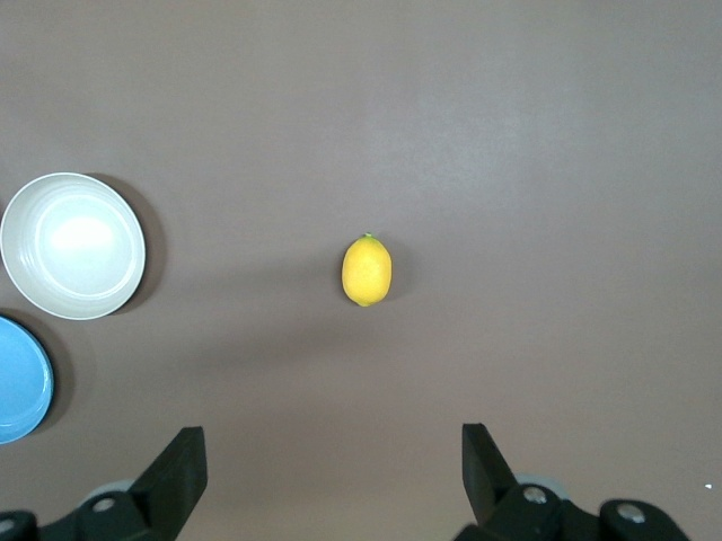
Hey, could you tell me where the lemon sits relative to the gripper camera? Give me x, y, z in centimetres, with the axes defined as x right, y forward, z up.
Answer: (0.4, 53.1, 1.5)
